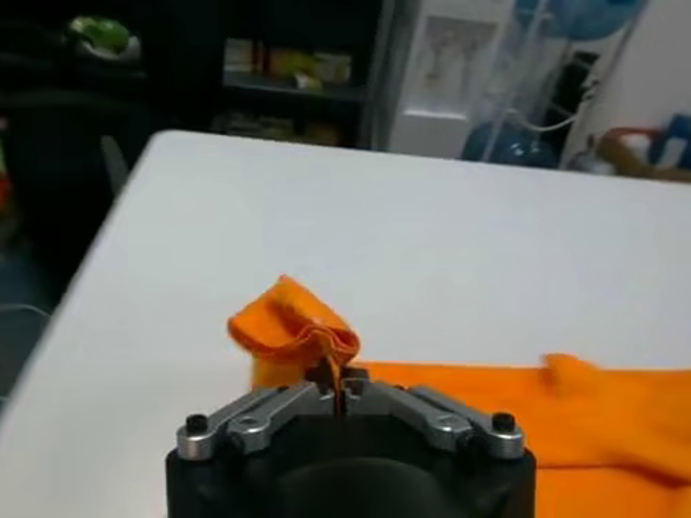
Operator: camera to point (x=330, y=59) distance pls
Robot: 1.75 m.
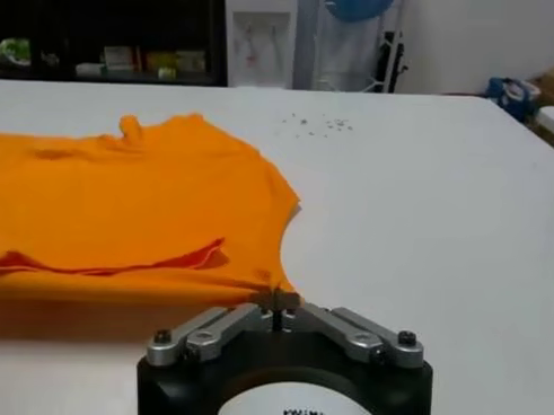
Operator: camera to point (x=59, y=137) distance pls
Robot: 0.50 m.
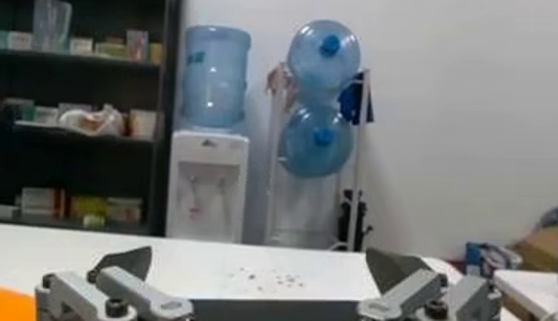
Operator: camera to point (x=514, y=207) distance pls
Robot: 2.33 m.
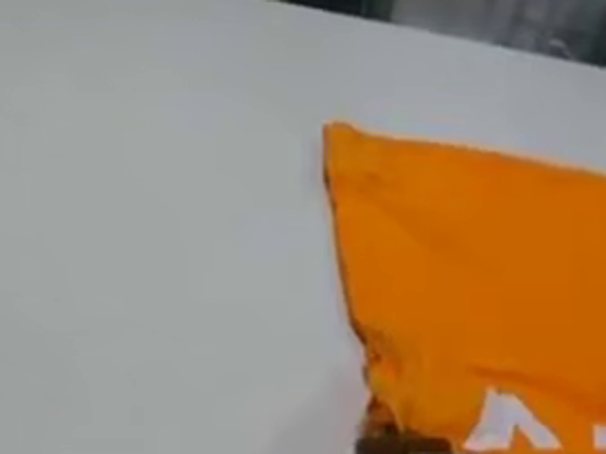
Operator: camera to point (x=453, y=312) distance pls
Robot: 0.35 m.
